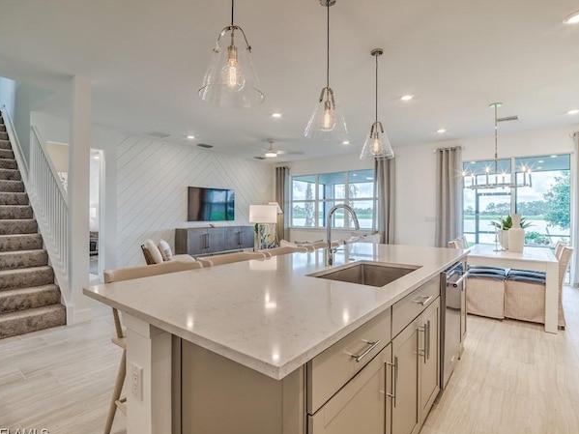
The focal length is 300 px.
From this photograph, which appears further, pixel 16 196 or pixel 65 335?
pixel 16 196

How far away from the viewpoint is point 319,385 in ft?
2.85

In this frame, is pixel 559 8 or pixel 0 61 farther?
pixel 0 61

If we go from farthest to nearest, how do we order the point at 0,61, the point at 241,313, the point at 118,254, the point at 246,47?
1. the point at 118,254
2. the point at 0,61
3. the point at 246,47
4. the point at 241,313

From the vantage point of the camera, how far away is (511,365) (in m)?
2.62

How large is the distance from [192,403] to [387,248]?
2256mm

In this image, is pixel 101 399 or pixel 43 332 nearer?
pixel 101 399

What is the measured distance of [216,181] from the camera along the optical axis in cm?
749

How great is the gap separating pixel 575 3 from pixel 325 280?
2.70 meters

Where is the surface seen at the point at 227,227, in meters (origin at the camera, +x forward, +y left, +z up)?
(7.11, 1.46, -0.25)

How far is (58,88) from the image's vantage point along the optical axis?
378cm

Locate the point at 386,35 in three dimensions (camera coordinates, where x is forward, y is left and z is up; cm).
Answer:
(255, -81, 152)

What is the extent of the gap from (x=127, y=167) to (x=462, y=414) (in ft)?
20.0

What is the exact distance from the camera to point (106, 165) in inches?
214

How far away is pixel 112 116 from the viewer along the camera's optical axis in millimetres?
4762

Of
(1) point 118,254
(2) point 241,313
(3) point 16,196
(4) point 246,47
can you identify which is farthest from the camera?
(1) point 118,254

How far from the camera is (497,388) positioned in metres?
2.29

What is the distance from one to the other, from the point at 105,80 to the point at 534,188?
23.8 ft

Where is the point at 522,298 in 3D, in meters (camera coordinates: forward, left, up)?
(3.59, -2.72, -0.95)

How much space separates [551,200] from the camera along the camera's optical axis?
18.7 feet

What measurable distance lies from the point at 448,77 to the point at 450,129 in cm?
247

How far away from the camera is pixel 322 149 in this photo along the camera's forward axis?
7285 mm

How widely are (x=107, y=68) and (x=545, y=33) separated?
4.09 m
